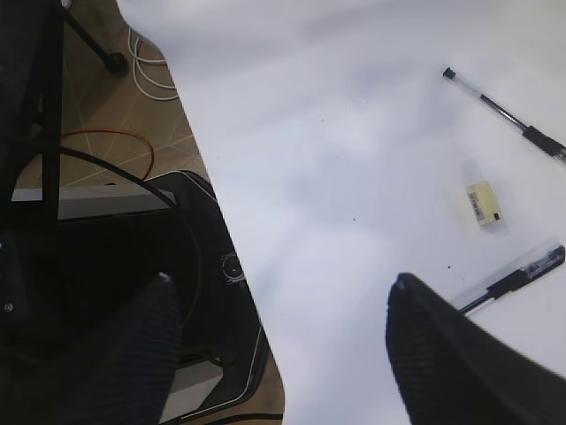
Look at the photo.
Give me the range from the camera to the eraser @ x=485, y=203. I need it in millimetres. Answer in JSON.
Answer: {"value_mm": 338}
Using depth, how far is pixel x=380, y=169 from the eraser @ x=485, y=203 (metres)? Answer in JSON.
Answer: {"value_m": 0.085}
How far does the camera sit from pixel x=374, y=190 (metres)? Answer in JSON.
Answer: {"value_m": 0.369}
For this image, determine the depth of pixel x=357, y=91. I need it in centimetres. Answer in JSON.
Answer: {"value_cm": 38.8}
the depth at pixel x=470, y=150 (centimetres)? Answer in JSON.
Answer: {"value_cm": 36.9}
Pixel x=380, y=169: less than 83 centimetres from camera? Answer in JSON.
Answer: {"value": true}
